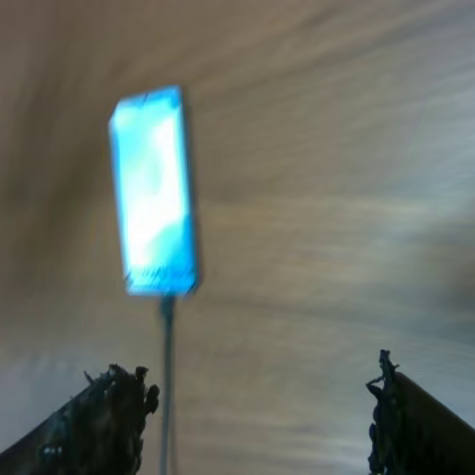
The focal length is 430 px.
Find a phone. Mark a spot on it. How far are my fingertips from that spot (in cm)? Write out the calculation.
Where the fingertips would meet: at (263, 392), depth ≈ 9.5 cm
Phone: at (152, 173), depth ≈ 34.5 cm
Forward = object depth − fingertip depth = 34.5 − 9.5 = 25.0 cm
Right of the fingertips ≈ -9.0 cm
Down from the fingertips ≈ -8.5 cm
Distance = √(forward² + right² + down²) = √(25.0² + (-9.0)² + (-8.5)²) = 27.9 cm
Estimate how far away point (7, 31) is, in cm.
43.7
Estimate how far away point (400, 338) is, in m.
0.270
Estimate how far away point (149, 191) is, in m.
0.349
